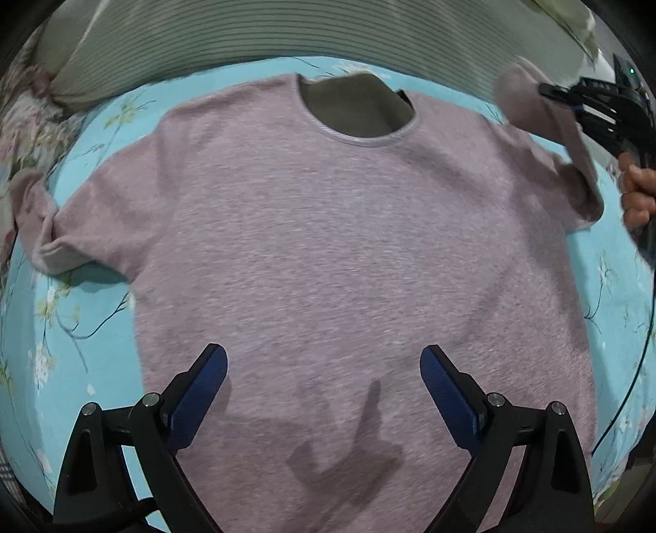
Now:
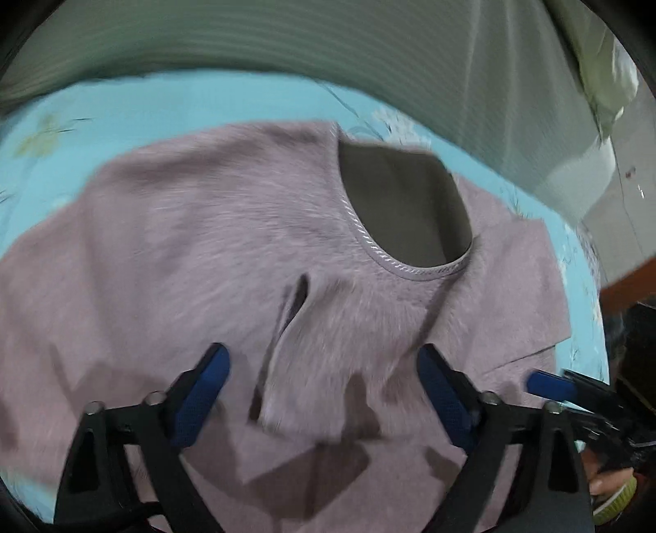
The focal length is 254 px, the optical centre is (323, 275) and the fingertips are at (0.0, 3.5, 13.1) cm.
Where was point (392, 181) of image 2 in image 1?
[340, 95]
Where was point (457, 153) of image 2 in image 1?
[418, 81]
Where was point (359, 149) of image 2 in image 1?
[316, 84]
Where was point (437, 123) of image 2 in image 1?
[394, 63]
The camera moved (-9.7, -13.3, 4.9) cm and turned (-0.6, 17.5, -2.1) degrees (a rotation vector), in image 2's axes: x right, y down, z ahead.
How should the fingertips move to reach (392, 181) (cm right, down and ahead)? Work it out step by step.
In image 1: (340, 95)
Lens distortion: large, but it mostly cancels out here
Without the rotation = (340, 95) rotated by (0.6, -17.5, 2.1) degrees = (268, 86)
Parallax in x = 268 − 392 = -124 px
Pixels from centre = 268 − 323 = -55 px
Depth = (focal length × move right − pixels from centre × move ahead) ÷ parallax = (254 × (-9.7) − (-55) × 4.9) ÷ (-124) = (-2463.8 − (-269.5)) ÷ (-124) = -2194.3 ÷ (-124) = 17.7 cm
Right of the camera ≈ 5.3 cm
Down from the camera ≈ -7.1 cm
From the fingertips = (right, down, depth) − fingertips = (5.3, -7.1, 17.7) − (0.0, 3.5, 13.1) = (5.3, -10.6, 4.6) cm
Between the fingers? no
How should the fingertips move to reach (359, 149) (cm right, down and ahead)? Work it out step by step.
In image 1: (316, 84)
Lens distortion: large, but it mostly cancels out here
Without the rotation = (316, 84) rotated by (0.6, -17.5, 2.1) degrees = (243, 68)
Parallax in x = 243 − 359 = -116 px
Pixels from centre = 243 − 323 = -80 px
Depth = (focal length × move right − pixels from centre × move ahead) ÷ parallax = (254 × (-9.7) − (-80) × 4.9) ÷ (-116) = (-2463.8 − (-392)) ÷ (-116) = -2071.8 ÷ (-116) = 17.9 cm
Right of the camera ≈ 2.8 cm
Down from the camera ≈ -9.9 cm
From the fingertips = (right, down, depth) − fingertips = (2.8, -9.9, 17.9) − (0.0, 3.5, 13.1) = (2.8, -13.4, 4.8) cm
Between the fingers? no
